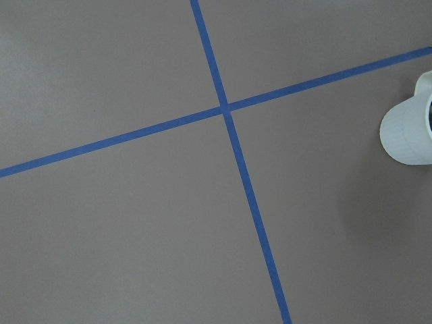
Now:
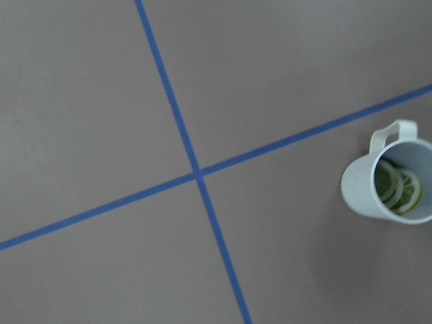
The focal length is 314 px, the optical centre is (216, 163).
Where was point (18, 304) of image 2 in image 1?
[26, 233]
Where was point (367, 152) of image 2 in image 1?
[412, 95]
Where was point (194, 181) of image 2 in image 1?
[221, 115]
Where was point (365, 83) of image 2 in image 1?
[414, 23]
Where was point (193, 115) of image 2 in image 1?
[224, 45]
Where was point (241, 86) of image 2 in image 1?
[279, 16]
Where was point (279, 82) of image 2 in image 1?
[321, 14]
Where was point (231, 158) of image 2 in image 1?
[263, 94]
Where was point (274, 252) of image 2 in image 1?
[301, 195]
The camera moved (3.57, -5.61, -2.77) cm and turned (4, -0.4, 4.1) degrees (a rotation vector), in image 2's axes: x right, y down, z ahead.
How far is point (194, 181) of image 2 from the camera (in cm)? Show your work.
Same point in image 1: (221, 115)
Lens distortion: small
Corrected for the turn = (221, 115) rotated by (-4, 0.4, -4.1) degrees = (221, 137)
Disparity in y = 137 - 181 = -44 px
Pixels from centre = 137 - 163 = -26 px
Depth = (focal length · move down - pixels from centre · move ahead) / disparity = (314 · (-5.61) - (-26) · (-2.77)) / (-44) = (-1761.54 - 72.02) / (-44) = -1833.56 / (-44) = 41.7 cm
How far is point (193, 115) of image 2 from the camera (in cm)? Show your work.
Same point in image 1: (224, 45)
Lens distortion: small
Corrected for the turn = (224, 45) rotated by (-4, 0.4, -4.1) degrees = (218, 69)
Disparity in y = 69 - 115 = -46 px
Pixels from centre = 69 - 163 = -94 px
Depth = (focal length · move down - pixels from centre · move ahead) / disparity = (314 · (-5.61) - (-94) · (-2.77)) / (-46) = (-1761.54 - 260.38) / (-46) = -2021.92 / (-46) = 44.0 cm
